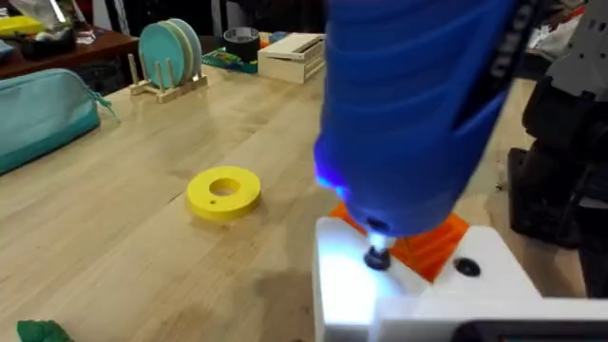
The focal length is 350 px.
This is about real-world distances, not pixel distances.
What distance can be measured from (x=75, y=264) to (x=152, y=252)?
0.071m

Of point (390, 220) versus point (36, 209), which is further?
point (36, 209)

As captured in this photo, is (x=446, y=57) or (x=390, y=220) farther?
(x=390, y=220)

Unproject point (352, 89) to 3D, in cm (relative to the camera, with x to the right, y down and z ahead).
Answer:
(1.5, -2.4, 10.0)

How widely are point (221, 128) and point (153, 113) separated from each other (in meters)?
0.135

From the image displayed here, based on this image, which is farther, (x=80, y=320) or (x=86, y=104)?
(x=86, y=104)

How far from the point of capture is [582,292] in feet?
1.124

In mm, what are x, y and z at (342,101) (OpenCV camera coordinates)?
(12, -22, 104)

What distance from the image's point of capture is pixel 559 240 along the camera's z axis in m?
0.388

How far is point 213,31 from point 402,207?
2.510m

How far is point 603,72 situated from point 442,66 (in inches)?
13.06

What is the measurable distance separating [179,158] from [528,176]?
467 mm

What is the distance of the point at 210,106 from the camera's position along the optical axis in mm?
635

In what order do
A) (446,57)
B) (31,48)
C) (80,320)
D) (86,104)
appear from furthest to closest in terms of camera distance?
(31,48), (86,104), (80,320), (446,57)

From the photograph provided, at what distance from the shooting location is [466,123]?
96mm

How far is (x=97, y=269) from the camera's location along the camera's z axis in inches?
13.32

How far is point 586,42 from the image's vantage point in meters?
0.318

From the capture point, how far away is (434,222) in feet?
0.343

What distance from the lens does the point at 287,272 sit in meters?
0.345

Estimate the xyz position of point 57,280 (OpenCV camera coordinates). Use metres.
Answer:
(-0.230, 0.100, 0.325)

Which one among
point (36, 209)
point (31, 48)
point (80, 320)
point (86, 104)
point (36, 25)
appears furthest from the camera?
point (36, 25)

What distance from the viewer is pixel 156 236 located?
37.6 cm

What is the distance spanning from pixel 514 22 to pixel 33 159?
579mm
